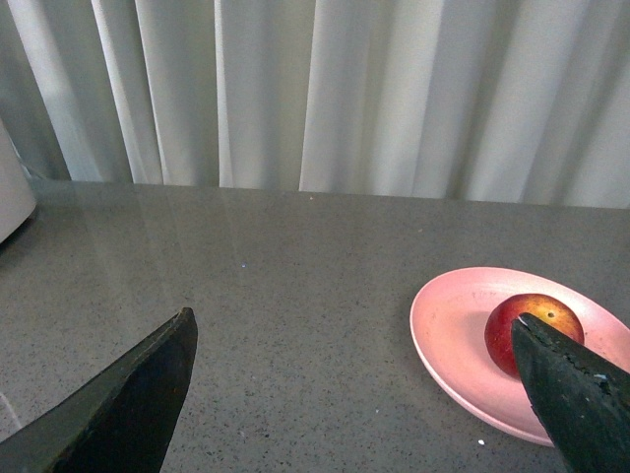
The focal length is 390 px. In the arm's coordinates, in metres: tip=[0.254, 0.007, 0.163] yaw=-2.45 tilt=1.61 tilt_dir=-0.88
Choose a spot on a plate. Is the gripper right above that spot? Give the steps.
Plate: at (451, 309)
Going straight down, the gripper lands: below the picture
Offset right in the picture ≈ 0.156 m
Offset up in the picture ≈ 0.284 m
Picture right, in the arm's axes = (cos(yaw), sin(yaw)) = (cos(-2.45), sin(-2.45)) = (-0.770, -0.638)
Picture up, in the arm's axes = (-sin(yaw), cos(yaw)) = (0.638, -0.770)
Move = offset right × picture right + offset up × picture up = 0.156 × (-0.770, -0.638) + 0.284 × (0.638, -0.770) = (0.061, -0.318) m
Target = tip + move = (0.254, 0.007) + (0.061, -0.318) = (0.315, -0.311) m
Length of the move = √(0.061² + (-0.318)²) = 0.324 m
Lined up (within 0.02 m)? 0.324 ≥ 0.02, so no
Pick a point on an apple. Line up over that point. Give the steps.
Apple: at (543, 305)
Going straight down, the gripper lands: below the picture
Offset right in the picture ≈ 0.205 m
Offset up in the picture ≈ 0.209 m
Picture right, in the arm's axes = (cos(yaw), sin(yaw)) = (cos(-2.45), sin(-2.45)) = (-0.770, -0.638)
Picture up, in the arm's axes = (-sin(yaw), cos(yaw)) = (0.638, -0.770)
Move = offset right × picture right + offset up × picture up = 0.205 × (-0.770, -0.638) + 0.209 × (0.638, -0.770) = (-0.025, -0.292) m
Target = tip + move = (0.254, 0.007) + (-0.025, -0.292) = (0.229, -0.285) m
Length of the move = √((-0.025)² + (-0.292)²) = 0.293 m
Lined up to begin with (within 0.02 m)? 0.293 ≥ 0.02, so no
